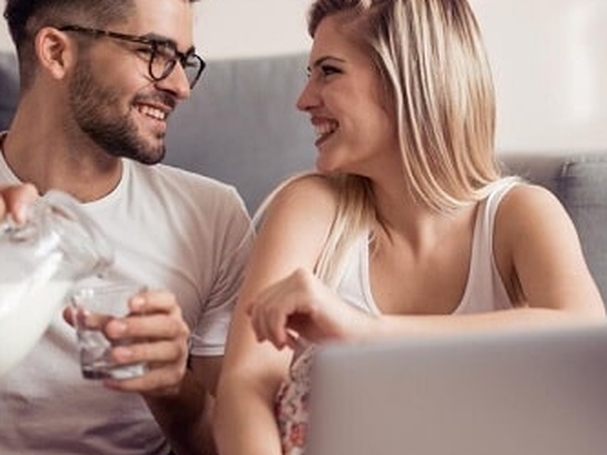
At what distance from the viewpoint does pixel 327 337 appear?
1389mm

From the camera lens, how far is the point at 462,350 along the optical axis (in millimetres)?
904

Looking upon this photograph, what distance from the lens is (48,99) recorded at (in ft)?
6.42

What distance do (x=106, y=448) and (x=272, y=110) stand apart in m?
0.88

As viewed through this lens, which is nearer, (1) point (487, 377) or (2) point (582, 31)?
(1) point (487, 377)

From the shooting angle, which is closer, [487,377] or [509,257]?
[487,377]

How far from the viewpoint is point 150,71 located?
1.95 meters

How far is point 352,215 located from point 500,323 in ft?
1.13

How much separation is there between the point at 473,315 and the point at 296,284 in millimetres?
260

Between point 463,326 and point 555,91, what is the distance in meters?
1.70

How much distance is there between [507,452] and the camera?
939 millimetres

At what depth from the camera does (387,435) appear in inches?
35.5

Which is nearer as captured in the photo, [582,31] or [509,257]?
[509,257]

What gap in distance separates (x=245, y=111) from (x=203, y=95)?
81 millimetres

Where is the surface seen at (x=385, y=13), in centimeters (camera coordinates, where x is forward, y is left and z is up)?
(179, -10, 27)

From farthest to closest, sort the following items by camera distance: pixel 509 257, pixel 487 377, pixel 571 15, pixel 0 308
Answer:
pixel 571 15 → pixel 509 257 → pixel 0 308 → pixel 487 377

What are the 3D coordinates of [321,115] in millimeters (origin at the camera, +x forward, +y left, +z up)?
(1803, -23, 142)

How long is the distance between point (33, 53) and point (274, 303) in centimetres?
83

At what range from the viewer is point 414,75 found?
5.81 ft

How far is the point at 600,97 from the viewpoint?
3.13 meters

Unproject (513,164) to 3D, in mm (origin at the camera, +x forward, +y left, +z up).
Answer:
(2176, -318, 96)

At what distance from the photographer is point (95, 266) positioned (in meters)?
1.23

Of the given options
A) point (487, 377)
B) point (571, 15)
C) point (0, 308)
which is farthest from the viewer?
point (571, 15)
